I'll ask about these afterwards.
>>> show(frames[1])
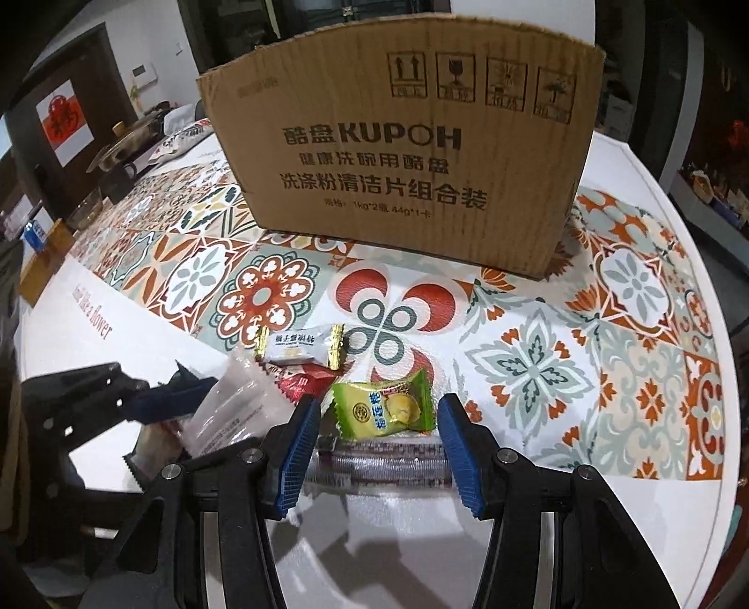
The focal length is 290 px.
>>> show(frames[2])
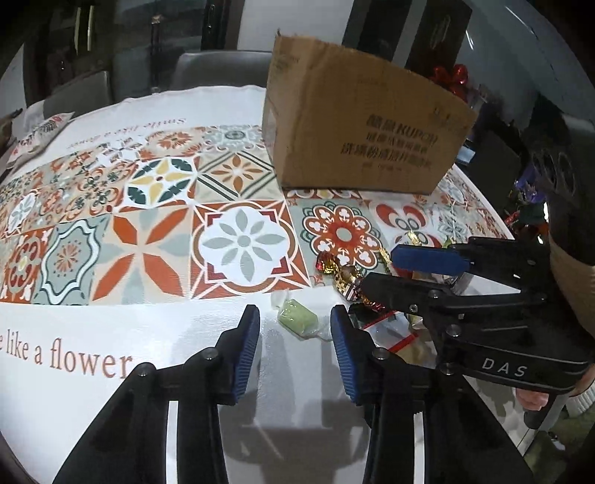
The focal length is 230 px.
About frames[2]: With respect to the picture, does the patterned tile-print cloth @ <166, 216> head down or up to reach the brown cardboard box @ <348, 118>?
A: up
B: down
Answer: A
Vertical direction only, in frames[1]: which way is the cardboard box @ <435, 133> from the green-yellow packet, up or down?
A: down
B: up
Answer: B
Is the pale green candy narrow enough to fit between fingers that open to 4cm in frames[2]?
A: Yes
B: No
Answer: A
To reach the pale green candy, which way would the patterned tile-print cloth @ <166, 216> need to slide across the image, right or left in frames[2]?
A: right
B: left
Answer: A
